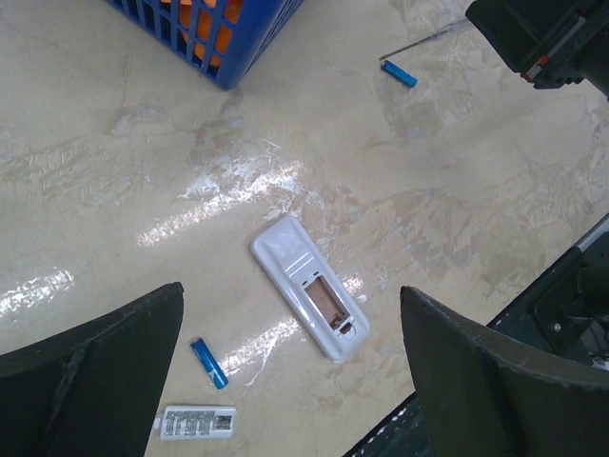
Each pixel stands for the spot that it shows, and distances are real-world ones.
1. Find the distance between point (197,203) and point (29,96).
14.5 cm
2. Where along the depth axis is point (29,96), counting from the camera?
27.8 cm
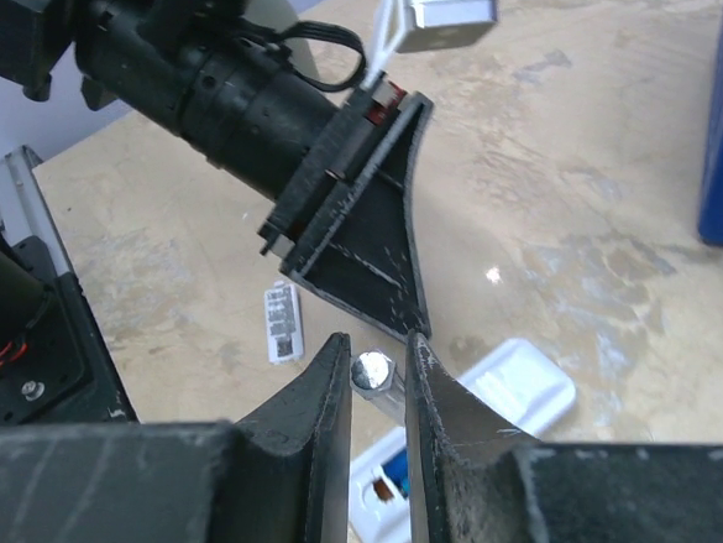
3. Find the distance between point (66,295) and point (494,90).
40.6 cm
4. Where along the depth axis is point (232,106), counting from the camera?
21.1 cm
